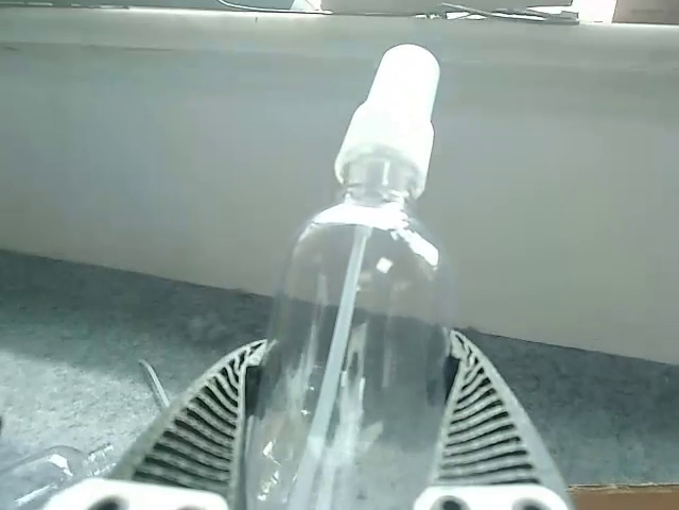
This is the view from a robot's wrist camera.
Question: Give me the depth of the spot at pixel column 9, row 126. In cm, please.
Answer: roughly 53.8 cm

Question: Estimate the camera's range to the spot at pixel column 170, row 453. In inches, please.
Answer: roughly 3.7 in

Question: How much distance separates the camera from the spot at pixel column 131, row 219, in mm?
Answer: roughly 540 mm

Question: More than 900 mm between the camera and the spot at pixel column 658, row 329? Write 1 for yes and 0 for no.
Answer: 0

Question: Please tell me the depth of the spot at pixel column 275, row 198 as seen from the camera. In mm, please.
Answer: roughly 480 mm

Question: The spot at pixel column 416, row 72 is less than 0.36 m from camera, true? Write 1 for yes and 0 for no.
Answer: 1

